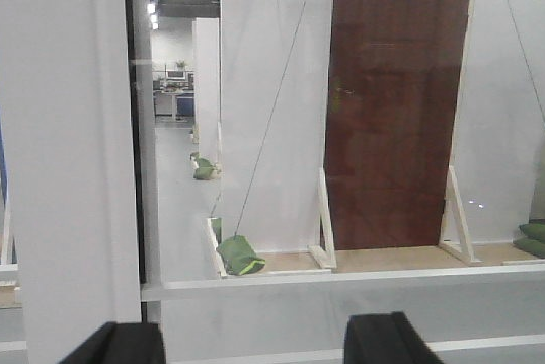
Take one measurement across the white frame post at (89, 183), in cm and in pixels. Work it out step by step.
Actual size: about 8.3 cm
Opposite edges: (9, 189), (134, 181)
Size in pixels = sqrt((134 - 9)^2 + (189 - 181)^2) = 125 px
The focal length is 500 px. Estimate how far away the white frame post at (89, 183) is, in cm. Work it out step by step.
Distance from the camera = focal length * actual size / size in pixels = 500 * 8.3 / 125 = 33.2 cm
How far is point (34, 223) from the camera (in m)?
0.338
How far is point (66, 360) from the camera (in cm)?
10.1
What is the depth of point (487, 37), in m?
0.378
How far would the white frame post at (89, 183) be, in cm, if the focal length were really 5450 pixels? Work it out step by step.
Distance from the camera = focal length * actual size / size in pixels = 5450 * 8.3 / 125 = 361.9 cm
